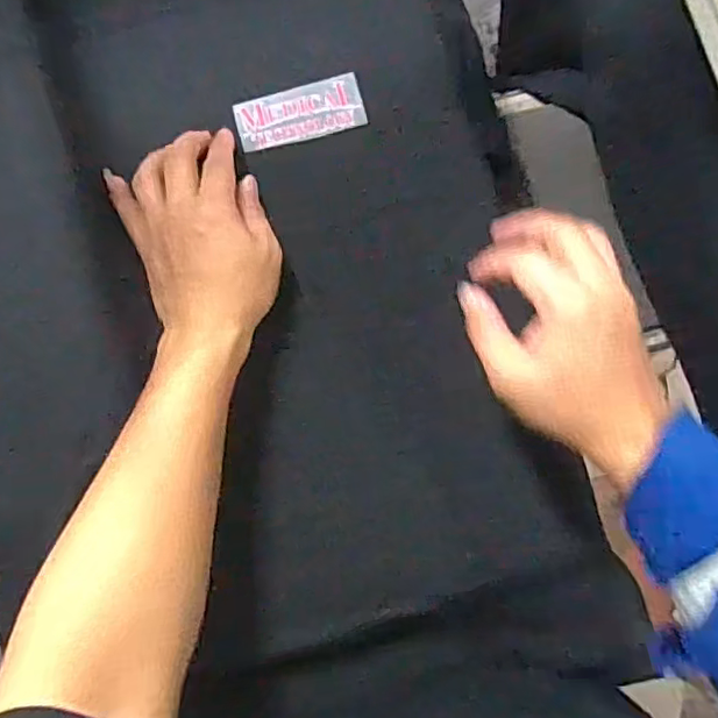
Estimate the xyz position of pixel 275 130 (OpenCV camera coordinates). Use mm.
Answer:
(-62, -168, 483)

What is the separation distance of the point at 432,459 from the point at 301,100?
0.281m

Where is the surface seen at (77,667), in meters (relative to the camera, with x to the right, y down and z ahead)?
(-0.125, 0.137, 0.283)

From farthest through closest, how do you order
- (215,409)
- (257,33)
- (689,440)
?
(257,33), (215,409), (689,440)

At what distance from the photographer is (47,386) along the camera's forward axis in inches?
18.17

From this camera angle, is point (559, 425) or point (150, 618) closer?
point (150, 618)

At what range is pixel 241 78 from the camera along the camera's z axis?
493mm

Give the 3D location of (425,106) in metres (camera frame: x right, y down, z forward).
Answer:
(0.049, -0.189, 0.497)

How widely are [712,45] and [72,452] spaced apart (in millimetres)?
508

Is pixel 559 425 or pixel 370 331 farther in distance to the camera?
pixel 370 331

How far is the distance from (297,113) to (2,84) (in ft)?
0.717

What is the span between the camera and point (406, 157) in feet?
1.595

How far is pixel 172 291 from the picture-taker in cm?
41.8

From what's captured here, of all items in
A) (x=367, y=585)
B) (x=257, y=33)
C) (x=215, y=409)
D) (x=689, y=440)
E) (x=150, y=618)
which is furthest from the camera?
(x=257, y=33)

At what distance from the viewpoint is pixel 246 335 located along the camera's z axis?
414 millimetres

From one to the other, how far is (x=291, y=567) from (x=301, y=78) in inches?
14.13

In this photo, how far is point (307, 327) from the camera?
0.469 metres

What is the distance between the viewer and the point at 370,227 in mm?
476

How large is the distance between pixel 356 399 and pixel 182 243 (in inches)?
6.40

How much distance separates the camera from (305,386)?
1.530ft

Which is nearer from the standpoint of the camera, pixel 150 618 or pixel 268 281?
pixel 150 618

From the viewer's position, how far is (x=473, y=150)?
498 mm

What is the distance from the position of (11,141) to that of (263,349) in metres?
0.240
